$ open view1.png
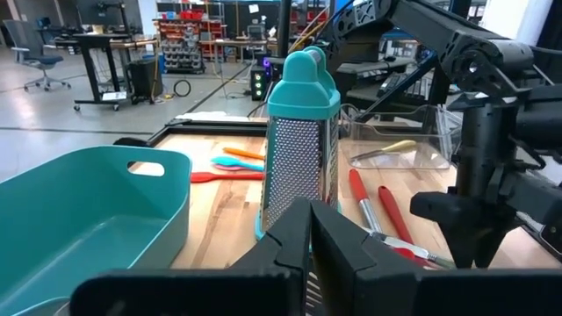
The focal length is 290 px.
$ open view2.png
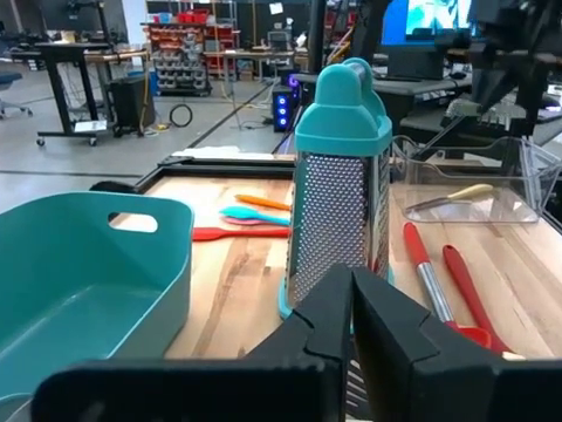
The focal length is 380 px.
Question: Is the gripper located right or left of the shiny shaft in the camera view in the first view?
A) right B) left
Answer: B

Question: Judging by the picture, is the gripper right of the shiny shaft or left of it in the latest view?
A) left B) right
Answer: A

